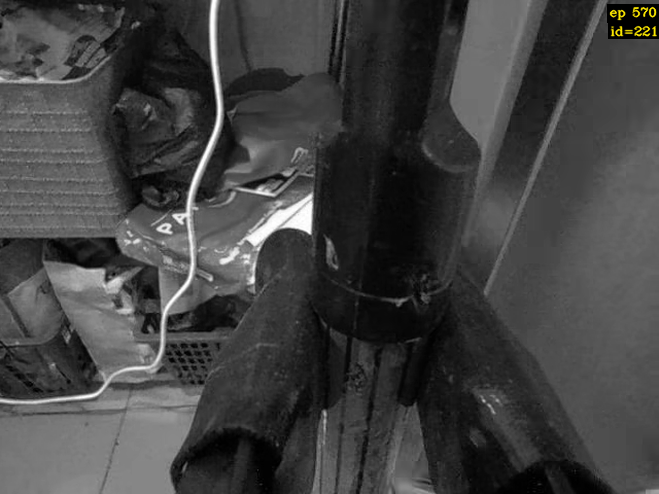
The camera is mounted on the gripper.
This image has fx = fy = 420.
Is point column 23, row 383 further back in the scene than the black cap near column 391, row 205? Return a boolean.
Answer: True
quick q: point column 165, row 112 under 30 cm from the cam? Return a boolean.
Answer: False
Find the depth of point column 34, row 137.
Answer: Approx. 44 cm.
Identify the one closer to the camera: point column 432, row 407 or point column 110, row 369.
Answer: Point column 432, row 407.
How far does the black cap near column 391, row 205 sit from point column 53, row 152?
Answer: Approx. 51 cm.
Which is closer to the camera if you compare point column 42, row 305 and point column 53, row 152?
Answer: Point column 53, row 152.
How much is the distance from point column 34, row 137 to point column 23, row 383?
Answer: Approx. 54 cm.
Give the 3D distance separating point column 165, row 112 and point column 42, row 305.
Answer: Approx. 44 cm.
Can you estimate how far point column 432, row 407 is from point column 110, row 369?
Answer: Approx. 86 cm.
